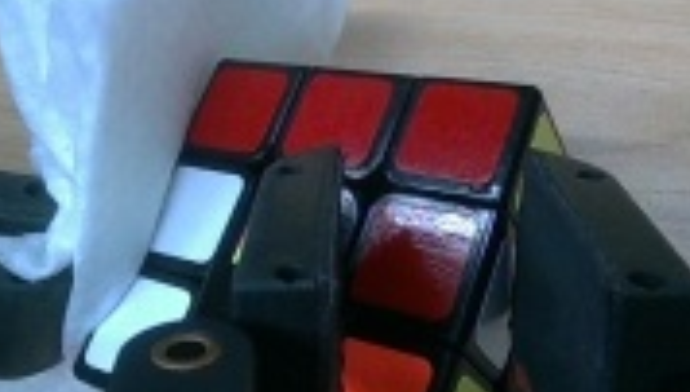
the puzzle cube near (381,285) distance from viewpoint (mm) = 93
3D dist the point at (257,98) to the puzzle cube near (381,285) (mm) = 37
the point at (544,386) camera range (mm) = 87
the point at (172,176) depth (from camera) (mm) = 116
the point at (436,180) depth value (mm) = 95
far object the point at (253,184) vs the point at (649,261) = point at (253,184)
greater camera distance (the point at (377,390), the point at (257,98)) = point at (257,98)
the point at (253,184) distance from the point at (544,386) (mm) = 44
